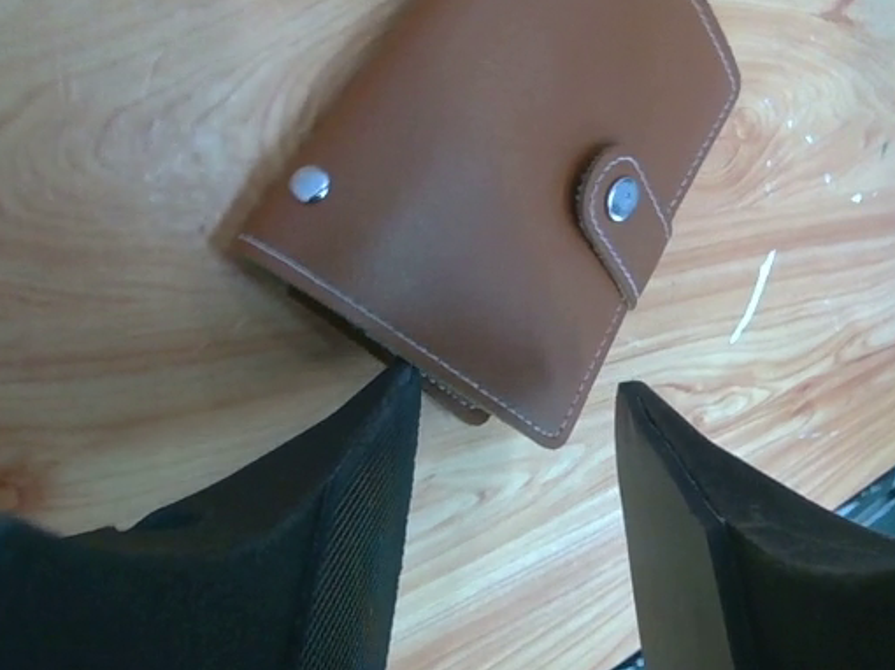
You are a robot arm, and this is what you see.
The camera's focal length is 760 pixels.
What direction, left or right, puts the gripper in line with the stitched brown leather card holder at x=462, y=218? left
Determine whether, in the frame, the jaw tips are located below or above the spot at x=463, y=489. above
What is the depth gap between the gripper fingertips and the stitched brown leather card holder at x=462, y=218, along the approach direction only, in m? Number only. 0.019
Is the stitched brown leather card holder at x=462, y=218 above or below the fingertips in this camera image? above
